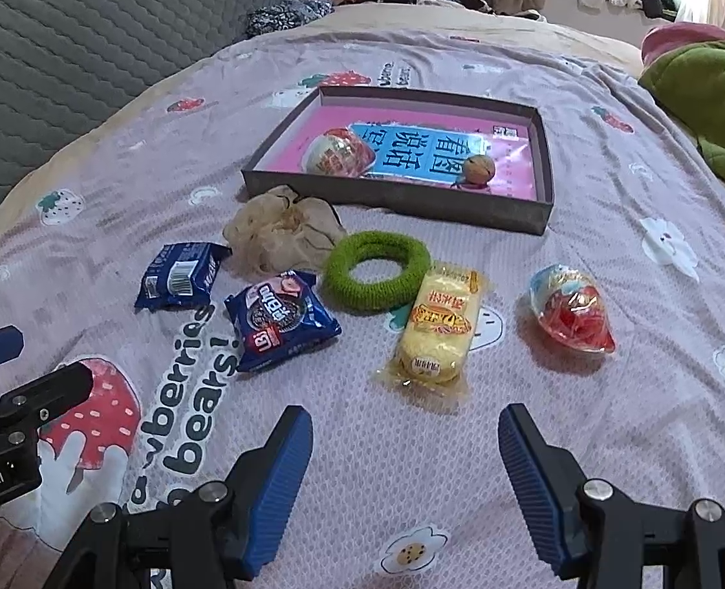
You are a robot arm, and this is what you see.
distance from the walnut at (482, 171) to the yellow cake pack at (438, 328)?
=> Taking depth into account, the walnut at (482, 171) and the yellow cake pack at (438, 328) are 20.8 cm apart.
Tell me the distance from the viewpoint to the yellow cake pack at (438, 328).
=> The estimated depth of the yellow cake pack at (438, 328) from the camera is 22.5 cm.
Which has the larger distance to the camera, the beige scrunchie at (283, 234) or the shallow grey box at (393, 205)?
=> Measured from the camera, the farther of the beige scrunchie at (283, 234) and the shallow grey box at (393, 205) is the shallow grey box.
Would you say the spot at (374, 55) or the walnut at (482, 171) is farther from the camera?
=> In terms of distance to the camera, between the spot at (374, 55) and the walnut at (482, 171) the larger belongs to the spot at (374, 55).
What's farther from the viewpoint: the red egg toy at (571, 308) or the round wrapped toy at (335, 154)?
=> Comparing the red egg toy at (571, 308) with the round wrapped toy at (335, 154), the object at greater depth is the round wrapped toy.
Check whether the spot at (164, 428) lies at a greater depth than the spot at (321, 515). Answer yes or no.
=> yes
The spot at (646, 233) further away than the spot at (424, 299)? Answer yes or no.
=> yes
Okay, the spot at (709, 187) versus the spot at (222, 36): which one's closer to the camera?
=> From the camera's viewpoint, the closer of the spot at (709, 187) and the spot at (222, 36) is the spot at (709, 187).
